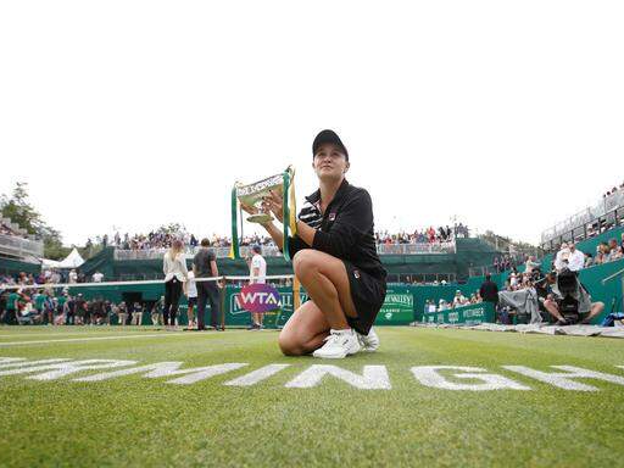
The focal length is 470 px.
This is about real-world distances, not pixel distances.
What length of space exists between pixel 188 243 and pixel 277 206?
3475 cm

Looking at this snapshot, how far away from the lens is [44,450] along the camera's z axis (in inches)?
42.9

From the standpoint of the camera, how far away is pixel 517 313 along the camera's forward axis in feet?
43.4

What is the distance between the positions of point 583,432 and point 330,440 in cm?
66

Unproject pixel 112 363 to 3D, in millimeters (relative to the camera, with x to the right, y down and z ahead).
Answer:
(-1270, 828, 3024)

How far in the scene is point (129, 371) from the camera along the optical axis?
102 inches

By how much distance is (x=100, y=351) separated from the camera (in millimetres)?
4149

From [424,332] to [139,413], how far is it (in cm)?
1019

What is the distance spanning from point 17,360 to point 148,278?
30.7 m

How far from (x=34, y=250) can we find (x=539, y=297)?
28.7 metres

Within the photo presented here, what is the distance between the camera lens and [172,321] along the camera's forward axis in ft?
33.0

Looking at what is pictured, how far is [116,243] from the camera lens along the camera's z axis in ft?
119

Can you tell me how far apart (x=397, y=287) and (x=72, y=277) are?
18871mm

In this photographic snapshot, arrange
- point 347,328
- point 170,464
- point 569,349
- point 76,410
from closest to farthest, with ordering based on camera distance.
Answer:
point 170,464 < point 76,410 < point 347,328 < point 569,349

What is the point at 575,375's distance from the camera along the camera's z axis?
227 cm

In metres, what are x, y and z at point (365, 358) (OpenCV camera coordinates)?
(0.38, 0.89, 3.35)

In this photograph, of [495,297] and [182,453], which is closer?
[182,453]

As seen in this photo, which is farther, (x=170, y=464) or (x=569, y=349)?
(x=569, y=349)

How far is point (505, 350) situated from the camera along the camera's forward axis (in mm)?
4377

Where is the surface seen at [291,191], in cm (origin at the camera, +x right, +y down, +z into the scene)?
(-14, -29, 319)

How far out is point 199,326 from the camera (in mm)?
10540

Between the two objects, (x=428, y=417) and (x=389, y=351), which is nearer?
(x=428, y=417)

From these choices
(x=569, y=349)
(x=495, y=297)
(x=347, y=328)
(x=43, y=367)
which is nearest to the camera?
(x=43, y=367)
